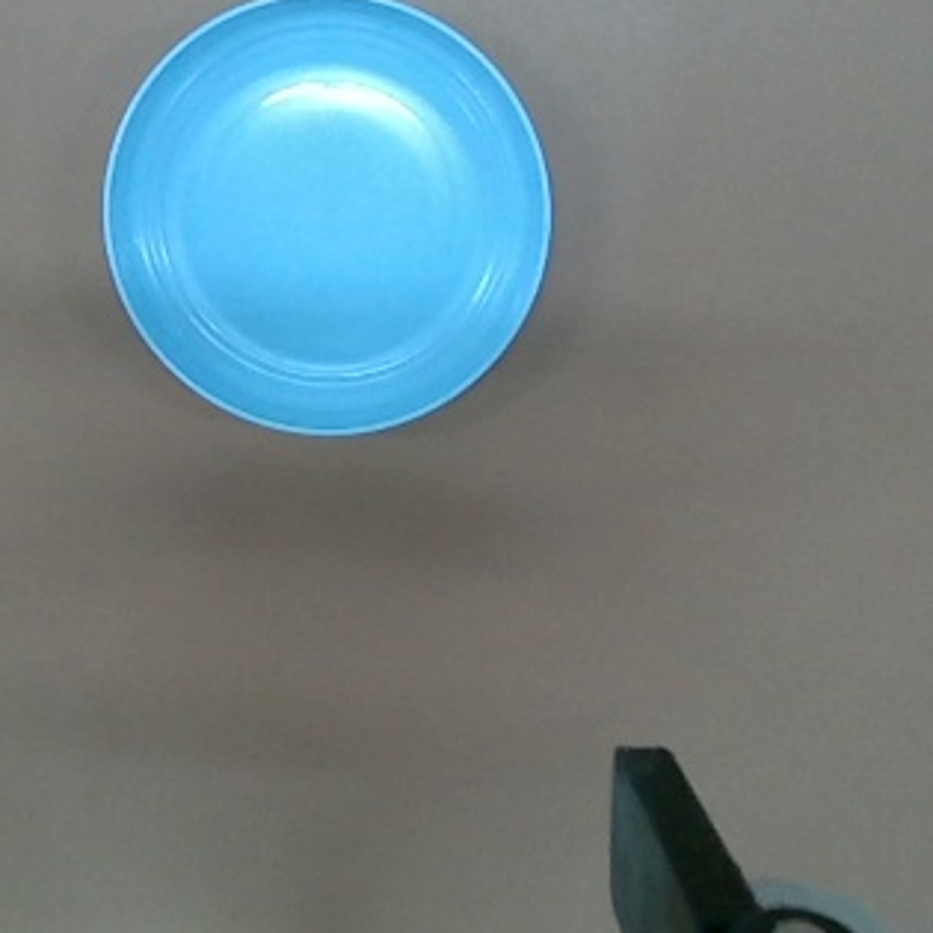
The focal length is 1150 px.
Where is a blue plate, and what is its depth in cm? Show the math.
Pixel: (324, 191)
Endpoints: (105, 213), (549, 213)
Span in the image = 549 - 105 = 444 px
Physical span: about 19.7 cm
Depth = focal length * physical span / span in the image = 1150 * 19.7 / 444 = 51.0 cm
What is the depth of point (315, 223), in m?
0.525
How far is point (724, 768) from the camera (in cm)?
58.4
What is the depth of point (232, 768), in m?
0.594
